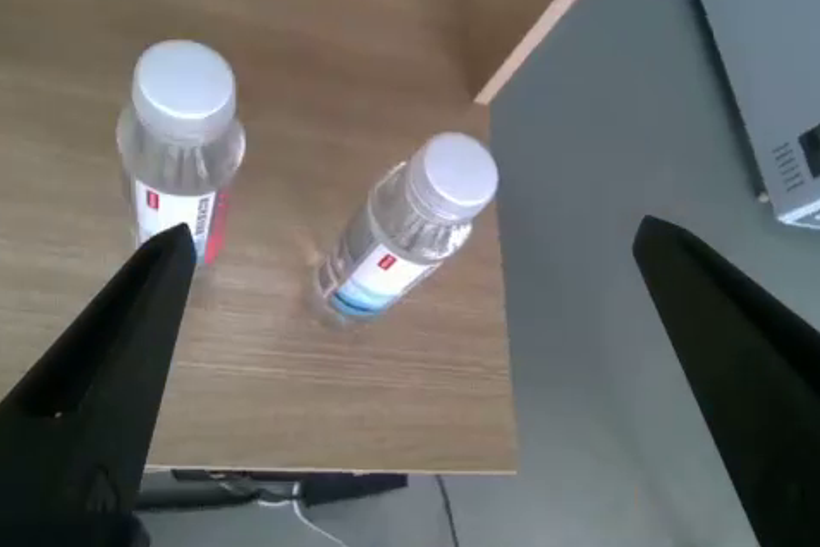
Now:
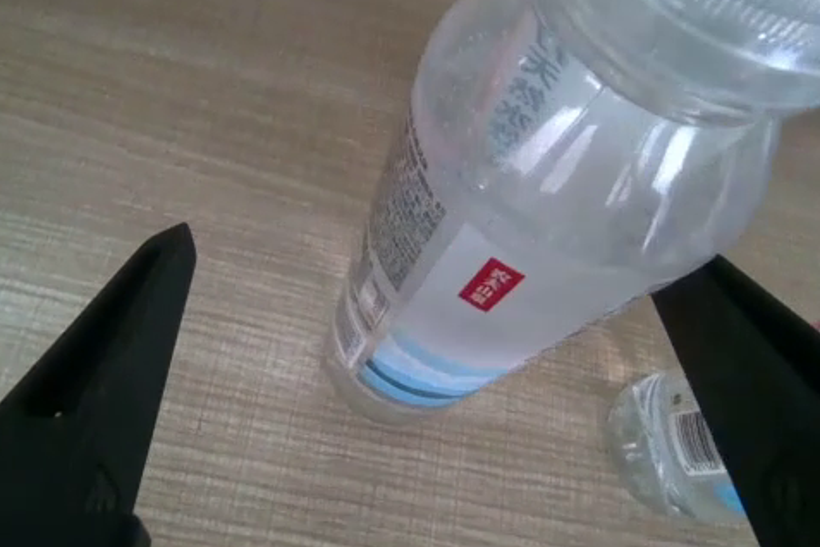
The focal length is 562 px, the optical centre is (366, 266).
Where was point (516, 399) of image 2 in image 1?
[252, 280]
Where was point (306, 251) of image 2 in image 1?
[120, 204]
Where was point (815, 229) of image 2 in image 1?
hidden
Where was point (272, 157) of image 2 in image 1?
[93, 147]
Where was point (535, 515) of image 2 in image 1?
[263, 339]
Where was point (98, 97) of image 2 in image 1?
out of view
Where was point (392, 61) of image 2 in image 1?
hidden
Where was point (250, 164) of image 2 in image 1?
[78, 152]
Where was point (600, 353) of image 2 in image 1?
[305, 251]
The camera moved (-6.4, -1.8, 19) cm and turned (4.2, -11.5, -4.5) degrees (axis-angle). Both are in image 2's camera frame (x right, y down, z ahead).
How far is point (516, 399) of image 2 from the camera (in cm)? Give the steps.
In image 1: (252, 280)
Lens distortion: small
With the camera's turn undone = (252, 280) rotated by (-4.2, 11.5, 4.5) degrees = (364, 316)
Shift in x = 364 - 516 = -152 px
Pixels from centre = 364 - 366 = -2 px
Depth = (focal length * move right - pixels from centre * move ahead) / shift = (562 * (-6.4) - (-2) * 19) / (-152) = (-3596.8 - (-38)) / (-152) = -3558.8 / (-152) = 23.4 cm
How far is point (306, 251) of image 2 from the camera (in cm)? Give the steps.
In image 1: (120, 204)
Lens distortion: small
With the camera's turn undone = (120, 204) rotated by (-4.2, 11.5, 4.5) degrees = (250, 235)
Shift in x = 250 - 306 = -56 px
Pixels from centre = 250 - 366 = -116 px
Depth = (focal length * move right - pixels from centre * move ahead) / shift = (562 * (-6.4) - (-116) * 19) / (-56) = (-3596.8 - (-2204)) / (-56) = -1392.8 / (-56) = 24.9 cm
